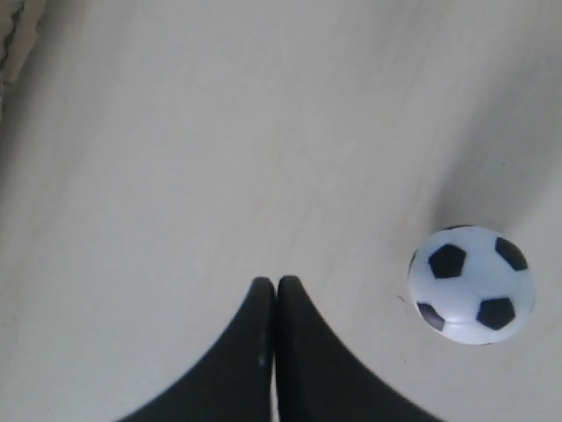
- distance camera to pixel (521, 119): 14 centimetres.
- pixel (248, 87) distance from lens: 14 centimetres.
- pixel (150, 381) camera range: 17 centimetres.
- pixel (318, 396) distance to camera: 7 centimetres.
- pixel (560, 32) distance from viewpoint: 14 centimetres.
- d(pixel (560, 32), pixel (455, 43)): 3 centimetres.
